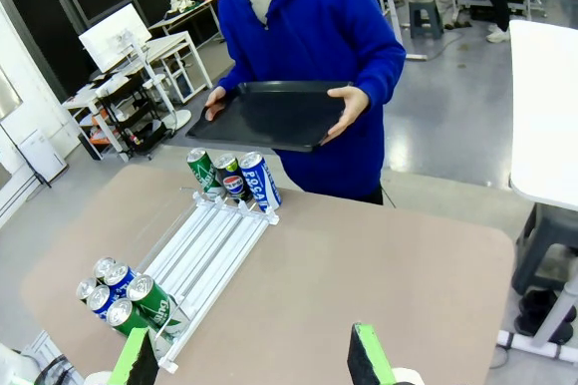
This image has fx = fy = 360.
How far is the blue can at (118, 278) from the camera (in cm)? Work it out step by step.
Actual size ≈ 5.2 cm
Edges: (113, 291), (125, 264)
Size in pixels = sqrt((125 - 113)^2 + (291 - 264)^2) = 30 px
Depth = focal length * actual size / size in pixels = 360 * 5.2 / 30 = 62.4 cm
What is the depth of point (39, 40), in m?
3.472
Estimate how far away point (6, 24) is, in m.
3.077
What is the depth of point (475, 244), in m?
0.560
